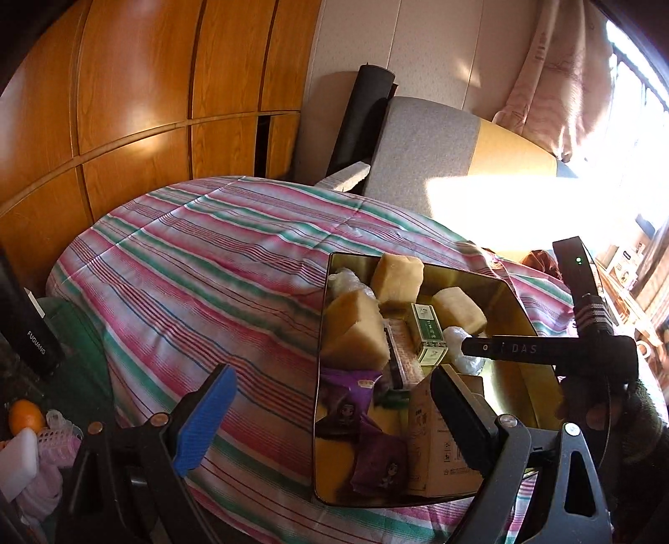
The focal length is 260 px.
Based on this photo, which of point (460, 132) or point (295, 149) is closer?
point (460, 132)

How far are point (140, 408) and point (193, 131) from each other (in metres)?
0.82

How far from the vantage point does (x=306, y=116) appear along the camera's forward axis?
114.9 centimetres

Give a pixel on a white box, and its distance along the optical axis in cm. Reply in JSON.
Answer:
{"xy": [439, 451], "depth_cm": 14.1}

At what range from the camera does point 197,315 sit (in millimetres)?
275

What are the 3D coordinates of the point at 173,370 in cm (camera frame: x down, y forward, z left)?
(7.8, 21.5, 16.1)

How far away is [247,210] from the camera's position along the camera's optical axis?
1.591 ft

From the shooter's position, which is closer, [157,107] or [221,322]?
[221,322]

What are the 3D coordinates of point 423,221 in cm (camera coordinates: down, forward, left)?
(-15.5, 51.9, -19.8)

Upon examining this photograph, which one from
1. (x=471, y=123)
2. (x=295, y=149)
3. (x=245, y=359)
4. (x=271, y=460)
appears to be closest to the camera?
(x=271, y=460)

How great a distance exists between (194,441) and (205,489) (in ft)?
0.48

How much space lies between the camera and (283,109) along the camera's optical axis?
0.99 metres

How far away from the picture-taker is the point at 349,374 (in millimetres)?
212

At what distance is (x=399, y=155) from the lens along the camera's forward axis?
0.90 meters

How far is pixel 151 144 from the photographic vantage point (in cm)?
50.4

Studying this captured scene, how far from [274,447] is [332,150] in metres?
1.36

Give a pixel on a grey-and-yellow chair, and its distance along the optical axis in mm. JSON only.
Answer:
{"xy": [430, 142], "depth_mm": 828}

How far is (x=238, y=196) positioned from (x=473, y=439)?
598 mm

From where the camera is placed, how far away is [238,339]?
10.30 inches
